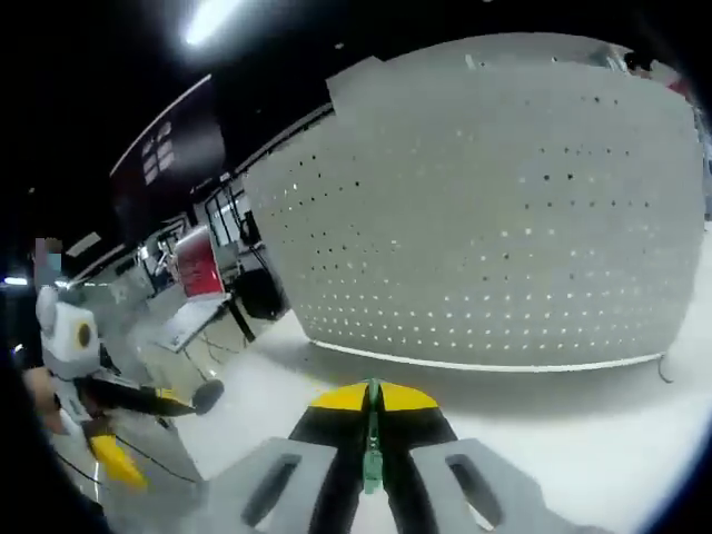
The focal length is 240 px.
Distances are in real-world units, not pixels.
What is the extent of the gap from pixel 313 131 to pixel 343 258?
0.18 metres

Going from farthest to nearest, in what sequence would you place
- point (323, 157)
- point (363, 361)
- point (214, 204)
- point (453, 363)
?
point (214, 204) > point (363, 361) > point (453, 363) > point (323, 157)

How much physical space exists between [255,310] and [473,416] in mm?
2699

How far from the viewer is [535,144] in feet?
0.49

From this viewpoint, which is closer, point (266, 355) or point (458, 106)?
point (458, 106)

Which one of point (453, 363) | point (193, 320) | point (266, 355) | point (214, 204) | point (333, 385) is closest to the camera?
point (453, 363)

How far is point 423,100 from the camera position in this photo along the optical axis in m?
0.18

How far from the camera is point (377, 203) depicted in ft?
0.86

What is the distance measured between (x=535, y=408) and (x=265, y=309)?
2652 millimetres

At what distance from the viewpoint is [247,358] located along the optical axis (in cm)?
50.7

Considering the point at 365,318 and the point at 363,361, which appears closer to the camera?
the point at 365,318

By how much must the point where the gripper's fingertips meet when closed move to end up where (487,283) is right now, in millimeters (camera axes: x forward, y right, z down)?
(114, 121, -44)

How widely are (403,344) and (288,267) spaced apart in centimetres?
24.0

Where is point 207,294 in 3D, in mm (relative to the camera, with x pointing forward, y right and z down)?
(657, -547, 70)

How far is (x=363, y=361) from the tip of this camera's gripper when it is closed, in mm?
300

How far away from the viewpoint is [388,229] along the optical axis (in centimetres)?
27.4

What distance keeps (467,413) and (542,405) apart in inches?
4.05

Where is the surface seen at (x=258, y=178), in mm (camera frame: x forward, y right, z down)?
(345, -188, -161)

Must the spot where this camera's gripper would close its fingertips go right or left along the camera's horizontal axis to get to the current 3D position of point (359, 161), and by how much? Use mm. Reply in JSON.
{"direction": "left", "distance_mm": 22}

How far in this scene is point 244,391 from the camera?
0.40 metres

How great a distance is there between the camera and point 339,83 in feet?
7.58

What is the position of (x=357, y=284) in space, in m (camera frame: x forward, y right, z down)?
(0.341, -0.017, 0.016)

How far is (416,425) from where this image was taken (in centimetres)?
6.8

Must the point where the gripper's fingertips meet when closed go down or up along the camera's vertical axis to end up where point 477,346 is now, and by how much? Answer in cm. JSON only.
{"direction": "down", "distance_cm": 4.5}

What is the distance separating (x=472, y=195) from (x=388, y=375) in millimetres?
294

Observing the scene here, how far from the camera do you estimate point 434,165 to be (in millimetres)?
211
